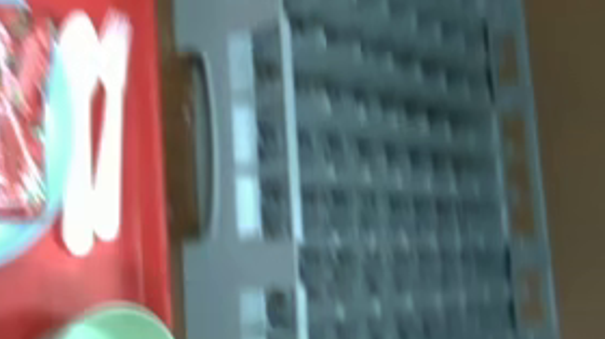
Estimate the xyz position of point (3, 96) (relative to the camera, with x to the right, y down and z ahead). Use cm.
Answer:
(-18.1, -4.5, 40.1)

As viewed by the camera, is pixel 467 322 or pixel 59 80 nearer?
pixel 59 80

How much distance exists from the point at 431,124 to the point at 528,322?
0.265m

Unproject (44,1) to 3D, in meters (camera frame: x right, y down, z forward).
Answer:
(-0.173, -0.114, 0.449)

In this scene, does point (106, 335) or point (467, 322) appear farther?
point (467, 322)

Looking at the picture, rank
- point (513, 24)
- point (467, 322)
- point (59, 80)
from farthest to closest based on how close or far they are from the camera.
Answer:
point (513, 24), point (467, 322), point (59, 80)

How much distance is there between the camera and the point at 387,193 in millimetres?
702

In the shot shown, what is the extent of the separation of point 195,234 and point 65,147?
142 mm

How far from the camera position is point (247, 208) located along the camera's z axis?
20.08 inches

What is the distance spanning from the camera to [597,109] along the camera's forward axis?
3.135ft

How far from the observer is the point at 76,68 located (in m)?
0.454

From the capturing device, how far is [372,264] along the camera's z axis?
0.654 m

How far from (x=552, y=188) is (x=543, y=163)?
0.115ft

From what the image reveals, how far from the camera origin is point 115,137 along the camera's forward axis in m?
0.477

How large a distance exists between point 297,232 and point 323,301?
0.387 feet

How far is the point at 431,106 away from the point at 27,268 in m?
0.497

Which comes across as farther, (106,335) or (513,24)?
(513,24)

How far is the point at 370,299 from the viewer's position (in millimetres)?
633

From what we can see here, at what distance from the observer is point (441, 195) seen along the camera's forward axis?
30.84 inches

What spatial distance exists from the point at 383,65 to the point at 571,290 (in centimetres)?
43.7

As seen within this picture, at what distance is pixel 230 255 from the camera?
1.678 ft

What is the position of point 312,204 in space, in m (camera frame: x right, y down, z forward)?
(0.006, 0.030, 0.614)

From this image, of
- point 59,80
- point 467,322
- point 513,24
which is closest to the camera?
point 59,80
